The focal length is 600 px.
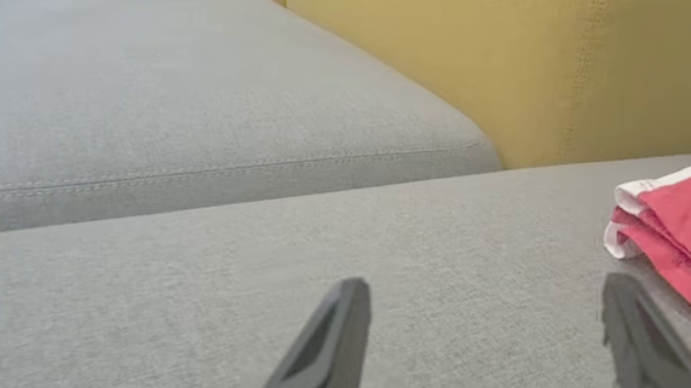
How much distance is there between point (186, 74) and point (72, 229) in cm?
32.8

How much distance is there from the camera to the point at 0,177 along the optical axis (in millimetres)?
502

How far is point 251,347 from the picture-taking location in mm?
253

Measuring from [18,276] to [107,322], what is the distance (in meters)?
0.068

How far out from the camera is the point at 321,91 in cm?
65.8

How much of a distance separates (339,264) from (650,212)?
173mm

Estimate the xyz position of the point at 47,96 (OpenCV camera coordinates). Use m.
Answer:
(-0.262, -0.088, 0.594)

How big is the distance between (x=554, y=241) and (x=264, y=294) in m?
0.168

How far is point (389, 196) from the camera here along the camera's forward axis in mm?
396

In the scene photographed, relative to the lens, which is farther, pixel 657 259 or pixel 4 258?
pixel 4 258

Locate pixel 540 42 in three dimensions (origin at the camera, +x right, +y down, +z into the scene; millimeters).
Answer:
(210, -167, 626)

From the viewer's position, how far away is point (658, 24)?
0.582 metres

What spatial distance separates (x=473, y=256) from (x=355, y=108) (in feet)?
1.141

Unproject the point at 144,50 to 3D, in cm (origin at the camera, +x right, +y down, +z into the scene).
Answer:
(-22.3, -16.2, 73.1)

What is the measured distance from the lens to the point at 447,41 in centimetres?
79.4

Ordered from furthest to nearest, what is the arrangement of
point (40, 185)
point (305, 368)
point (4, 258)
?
point (40, 185)
point (4, 258)
point (305, 368)

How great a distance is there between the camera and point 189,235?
347mm

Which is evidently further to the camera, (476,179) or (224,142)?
(224,142)

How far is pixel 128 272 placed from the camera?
309mm

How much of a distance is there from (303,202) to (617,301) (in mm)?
309

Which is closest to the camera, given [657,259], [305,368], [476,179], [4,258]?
[305,368]

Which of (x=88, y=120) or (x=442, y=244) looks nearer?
(x=442, y=244)

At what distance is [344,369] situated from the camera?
8.8cm
